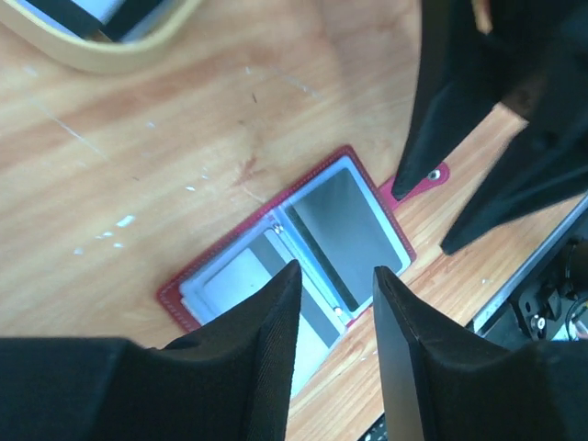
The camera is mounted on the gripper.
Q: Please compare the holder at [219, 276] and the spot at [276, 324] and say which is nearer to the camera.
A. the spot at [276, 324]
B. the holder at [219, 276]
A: A
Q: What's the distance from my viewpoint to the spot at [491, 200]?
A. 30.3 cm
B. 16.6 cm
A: B
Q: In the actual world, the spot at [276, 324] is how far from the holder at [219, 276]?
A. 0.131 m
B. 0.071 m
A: A
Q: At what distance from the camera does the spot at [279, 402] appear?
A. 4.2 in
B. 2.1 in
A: A
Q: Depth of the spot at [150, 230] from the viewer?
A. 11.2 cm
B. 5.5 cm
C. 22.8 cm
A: C
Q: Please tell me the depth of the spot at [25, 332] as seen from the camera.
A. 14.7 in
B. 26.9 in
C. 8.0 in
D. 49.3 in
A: C
